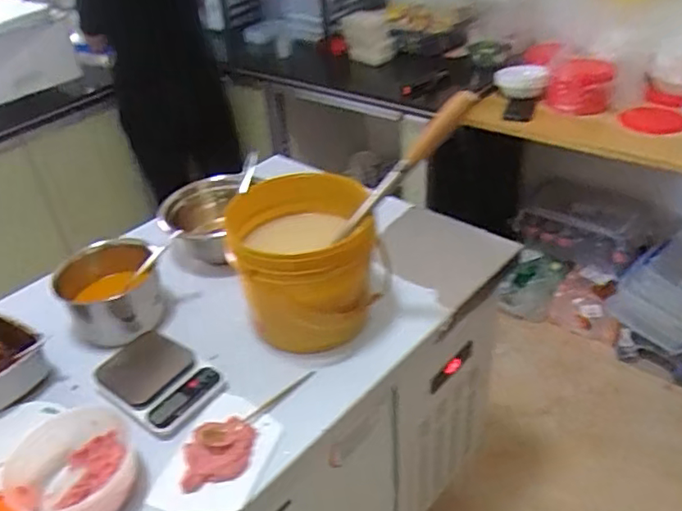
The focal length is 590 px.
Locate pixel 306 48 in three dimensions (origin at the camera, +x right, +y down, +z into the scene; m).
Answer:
(-0.126, -0.741, 2.105)

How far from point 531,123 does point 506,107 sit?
78mm

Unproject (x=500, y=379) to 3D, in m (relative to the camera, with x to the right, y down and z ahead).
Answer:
(0.476, 0.372, 1.788)

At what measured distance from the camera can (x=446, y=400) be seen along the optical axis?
1.213 meters

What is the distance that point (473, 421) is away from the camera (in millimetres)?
1372

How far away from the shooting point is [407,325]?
96.9 cm

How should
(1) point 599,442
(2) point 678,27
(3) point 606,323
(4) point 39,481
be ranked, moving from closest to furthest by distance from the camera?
(4) point 39,481 → (2) point 678,27 → (1) point 599,442 → (3) point 606,323

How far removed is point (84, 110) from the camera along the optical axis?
2.027 metres

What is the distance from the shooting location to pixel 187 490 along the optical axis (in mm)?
747

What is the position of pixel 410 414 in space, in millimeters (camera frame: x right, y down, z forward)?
(123, 284, 1056)

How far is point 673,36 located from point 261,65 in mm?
1221

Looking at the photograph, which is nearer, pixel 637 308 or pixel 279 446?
pixel 279 446

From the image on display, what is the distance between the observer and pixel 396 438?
3.422 feet

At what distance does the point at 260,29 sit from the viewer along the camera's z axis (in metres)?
2.369

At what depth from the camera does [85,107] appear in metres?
2.036

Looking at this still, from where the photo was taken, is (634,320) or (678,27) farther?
(634,320)

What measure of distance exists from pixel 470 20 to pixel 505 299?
91.7 cm

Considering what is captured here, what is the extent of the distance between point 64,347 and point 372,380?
51.0cm

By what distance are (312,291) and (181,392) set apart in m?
0.246

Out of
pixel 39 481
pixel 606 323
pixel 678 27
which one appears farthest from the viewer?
pixel 606 323

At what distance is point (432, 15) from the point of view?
180.1 centimetres

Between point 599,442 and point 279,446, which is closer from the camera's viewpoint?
point 279,446

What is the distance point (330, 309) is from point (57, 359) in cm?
46.0
